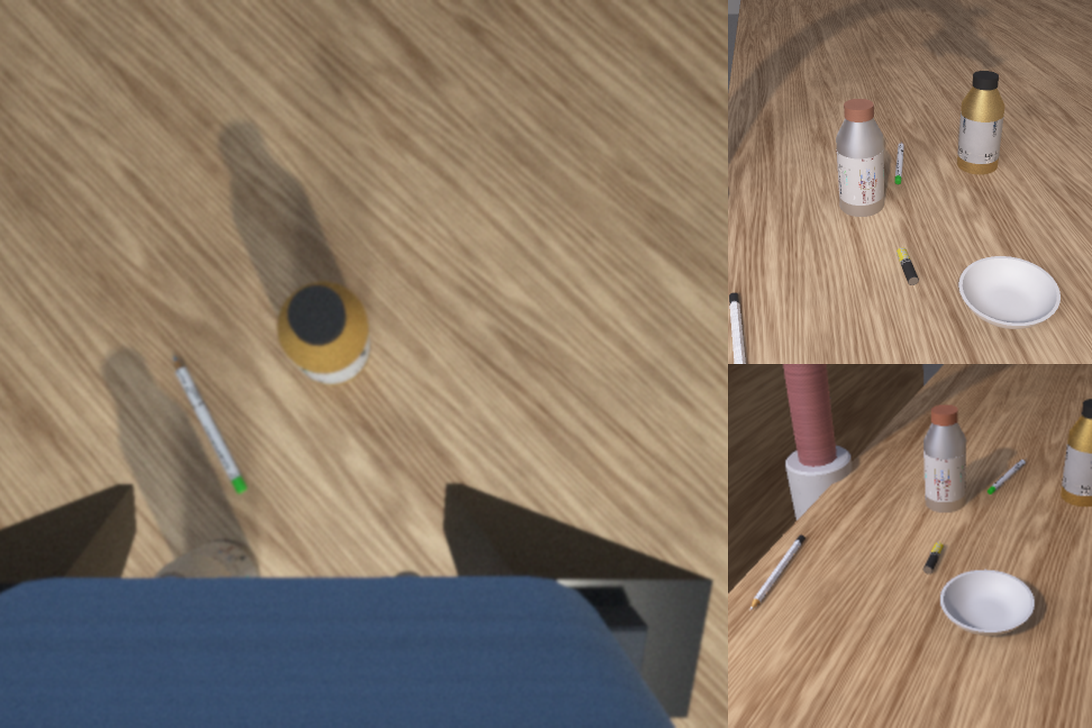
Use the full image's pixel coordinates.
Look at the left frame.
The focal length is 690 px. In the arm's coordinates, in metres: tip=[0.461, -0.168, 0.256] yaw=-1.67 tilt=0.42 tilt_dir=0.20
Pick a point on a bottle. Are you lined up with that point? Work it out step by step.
Bottle: pixel (324, 332)
Spot straight below the gripper: (350, 471)
Error right in the image ≈ -0.007 m
Error up in the image ≈ 0.073 m
Image right, in the arm's axes = (cos(yaw), sin(yaw)) = (cos(-1.67), sin(-1.67)) = (-0.099, -0.995)
Image up, in the arm's axes = (-sin(yaw), cos(yaw)) = (0.995, -0.099)
Move = error right × image right + error up × image up = -0.007 × (-0.099, -0.995) + 0.073 × (0.995, -0.099) = (0.073, 0.000) m
New position = tip + move = (0.461, -0.168) + (0.073, 0.000) = (0.534, -0.168) m
Length of the move = √(0.073² + 0.000²) = 0.073 m
Lined up (within 0.02 m)? 0.073 ≥ 0.02, so no
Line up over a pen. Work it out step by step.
Pen: pixel (209, 428)
Spot straight below the gripper: (350, 471)
Error right in the image ≈ -0.094 m
Error up in the image ≈ 0.029 m
Image right, in the arm's axes = (cos(yaw), sin(yaw)) = (cos(-1.67), sin(-1.67)) = (-0.099, -0.995)
Image up, in the arm's axes = (-sin(yaw), cos(yaw)) = (0.995, -0.099)
Move = error right × image right + error up × image up = -0.094 × (-0.099, -0.995) + 0.029 × (0.995, -0.099) = (0.038, 0.091) m
New position = tip + move = (0.461, -0.168) + (0.038, 0.091) = (0.499, -0.077) m
Length of the move = √(0.038² + 0.091²) = 0.099 m
Lined up to begin with (within 0.02 m)? 0.099 ≥ 0.02, so no
